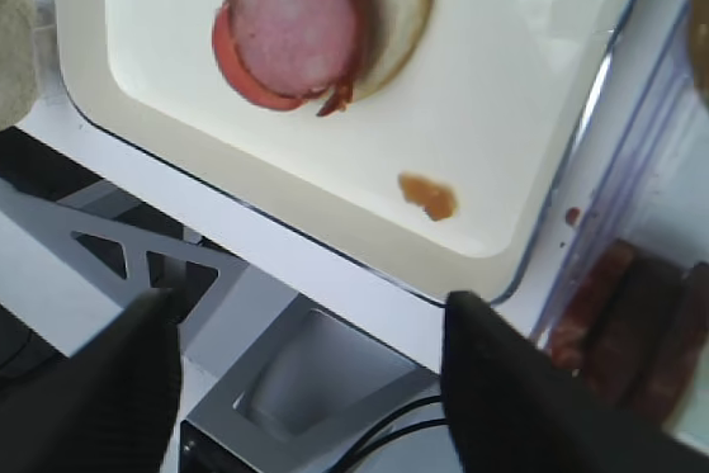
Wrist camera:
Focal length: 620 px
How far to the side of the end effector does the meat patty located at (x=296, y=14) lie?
0.004 m to the left

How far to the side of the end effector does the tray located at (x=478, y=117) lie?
0.062 m to the right

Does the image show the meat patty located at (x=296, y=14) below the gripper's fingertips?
no

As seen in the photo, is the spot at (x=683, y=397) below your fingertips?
yes

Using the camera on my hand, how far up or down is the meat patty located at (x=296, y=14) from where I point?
0.045 m up

